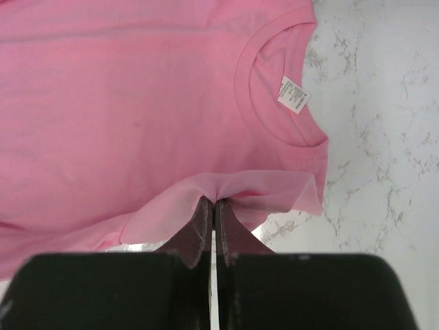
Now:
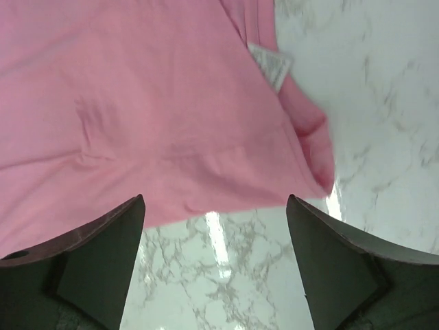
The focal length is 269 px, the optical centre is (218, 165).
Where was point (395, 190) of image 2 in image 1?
[361, 194]
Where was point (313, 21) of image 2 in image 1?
[326, 74]
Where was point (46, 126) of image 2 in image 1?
[89, 93]
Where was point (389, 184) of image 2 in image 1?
[358, 190]
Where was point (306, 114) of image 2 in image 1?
[314, 132]
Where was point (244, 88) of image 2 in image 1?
[274, 105]
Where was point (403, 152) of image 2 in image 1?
[369, 170]
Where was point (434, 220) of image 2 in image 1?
[382, 218]
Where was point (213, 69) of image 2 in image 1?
[254, 86]
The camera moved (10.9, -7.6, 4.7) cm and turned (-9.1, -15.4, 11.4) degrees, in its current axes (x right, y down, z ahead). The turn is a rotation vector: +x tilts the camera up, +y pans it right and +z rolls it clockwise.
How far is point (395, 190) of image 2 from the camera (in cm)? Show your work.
Match in image 1: (361, 194)
Lens distortion: small
Without the rotation = (361, 194) rotated by (9.1, 15.4, -11.4) degrees = (472, 109)
Parallax in y = 109 - 190 = -81 px
Pixels from centre = 109 - 165 = -56 px
Depth = (focal length * move down - pixels from centre * move ahead) / parallax = (269 * (-7.6) - (-56) * 4.7) / (-81) = (-2044.4 - (-263.2)) / (-81) = -1781.2 / (-81) = 22.0 cm
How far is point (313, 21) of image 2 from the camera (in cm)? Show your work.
Match in image 1: (326, 74)
Lens distortion: small
Without the rotation = (326, 74) rotated by (9.1, 15.4, -11.4) degrees = (405, -30)
Parallax in x = 405 - 313 = 92 px
Pixels from centre = 405 - 218 = 187 px
Depth = (focal length * move right - pixels from centre * move ahead) / parallax = (269 * 10.9 - 187 * 4.7) / 92 = (2932.1 - 878.9) / 92 = 2053.2 / 92 = 22.3 cm
